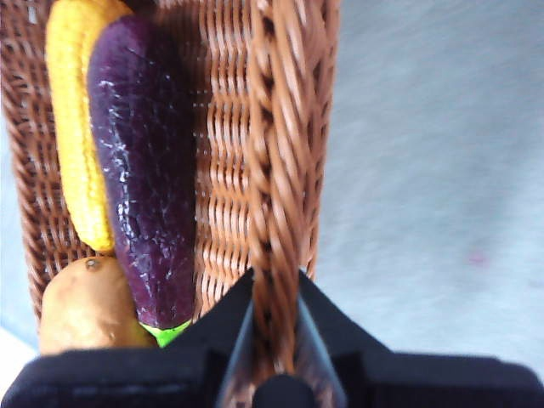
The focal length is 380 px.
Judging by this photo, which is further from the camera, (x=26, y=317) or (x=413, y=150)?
(x=26, y=317)

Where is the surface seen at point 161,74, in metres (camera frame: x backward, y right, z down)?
(-0.163, -0.050, -0.054)

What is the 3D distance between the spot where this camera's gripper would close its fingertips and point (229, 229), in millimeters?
53

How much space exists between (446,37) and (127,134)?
212 mm

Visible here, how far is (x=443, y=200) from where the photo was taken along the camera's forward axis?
0.866 ft

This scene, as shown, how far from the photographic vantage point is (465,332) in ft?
0.879

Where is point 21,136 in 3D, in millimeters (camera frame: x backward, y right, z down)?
(-219, -146, -38)

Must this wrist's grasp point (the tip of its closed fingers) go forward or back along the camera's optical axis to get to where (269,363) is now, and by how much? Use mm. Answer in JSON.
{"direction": "back", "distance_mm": 19}

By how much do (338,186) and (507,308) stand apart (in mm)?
139

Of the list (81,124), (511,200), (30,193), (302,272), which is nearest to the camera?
(302,272)

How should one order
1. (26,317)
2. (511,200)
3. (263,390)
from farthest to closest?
(26,317), (511,200), (263,390)

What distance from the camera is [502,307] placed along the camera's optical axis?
0.257m

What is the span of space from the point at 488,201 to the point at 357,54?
0.444 ft

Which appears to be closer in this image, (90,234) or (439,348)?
(90,234)

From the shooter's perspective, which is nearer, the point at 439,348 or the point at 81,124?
the point at 81,124

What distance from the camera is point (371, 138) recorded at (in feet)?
0.915

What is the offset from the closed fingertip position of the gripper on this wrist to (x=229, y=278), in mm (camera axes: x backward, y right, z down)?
(-50, -23, 10)

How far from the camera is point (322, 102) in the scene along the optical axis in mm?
115

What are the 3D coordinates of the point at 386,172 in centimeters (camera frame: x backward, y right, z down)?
(-27.7, 7.8, -2.2)

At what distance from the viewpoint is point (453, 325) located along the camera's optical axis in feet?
0.887

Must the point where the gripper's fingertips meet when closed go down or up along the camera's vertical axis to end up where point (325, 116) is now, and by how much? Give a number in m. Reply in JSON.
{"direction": "up", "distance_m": 0.054}

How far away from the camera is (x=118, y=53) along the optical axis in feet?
0.513

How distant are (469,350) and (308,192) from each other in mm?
222

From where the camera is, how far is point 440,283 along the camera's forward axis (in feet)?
0.889

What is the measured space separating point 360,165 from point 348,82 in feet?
0.199

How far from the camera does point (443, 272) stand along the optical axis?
10.60 inches

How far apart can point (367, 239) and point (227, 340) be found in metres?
0.218
